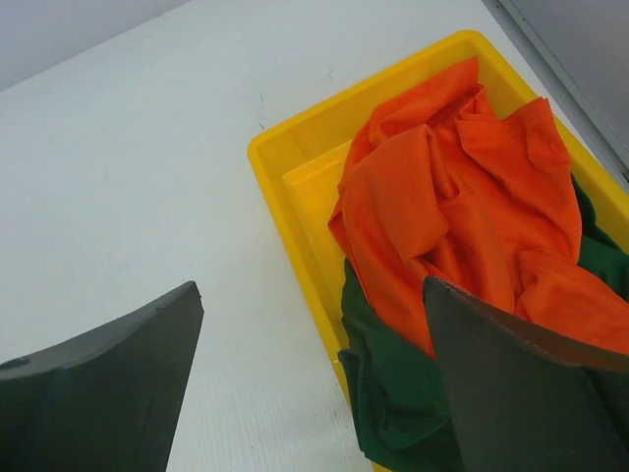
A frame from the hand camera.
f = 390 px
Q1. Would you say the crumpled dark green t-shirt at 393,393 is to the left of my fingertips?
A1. no

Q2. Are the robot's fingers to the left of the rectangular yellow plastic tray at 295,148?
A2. no

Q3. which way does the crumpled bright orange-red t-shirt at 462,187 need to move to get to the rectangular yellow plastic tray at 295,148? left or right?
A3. left

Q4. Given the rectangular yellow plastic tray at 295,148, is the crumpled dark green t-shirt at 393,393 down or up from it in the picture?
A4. down

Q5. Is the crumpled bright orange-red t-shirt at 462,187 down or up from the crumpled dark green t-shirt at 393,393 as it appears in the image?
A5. up

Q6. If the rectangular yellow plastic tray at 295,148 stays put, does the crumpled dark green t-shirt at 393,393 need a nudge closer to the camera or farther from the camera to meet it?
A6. farther

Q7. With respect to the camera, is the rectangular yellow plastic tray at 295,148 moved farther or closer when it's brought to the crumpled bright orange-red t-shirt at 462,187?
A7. closer

